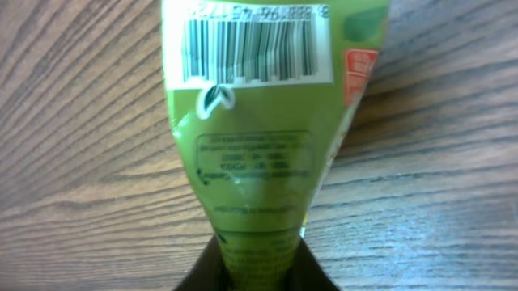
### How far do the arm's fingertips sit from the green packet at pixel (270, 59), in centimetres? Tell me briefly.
The green packet at pixel (270, 59) lies roughly 6.5 cm from the fingertips.

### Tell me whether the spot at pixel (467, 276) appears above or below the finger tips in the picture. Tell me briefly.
In the picture, the spot at pixel (467, 276) is below the finger tips.

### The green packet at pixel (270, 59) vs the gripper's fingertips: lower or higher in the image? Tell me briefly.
The green packet at pixel (270, 59) is higher in the image.

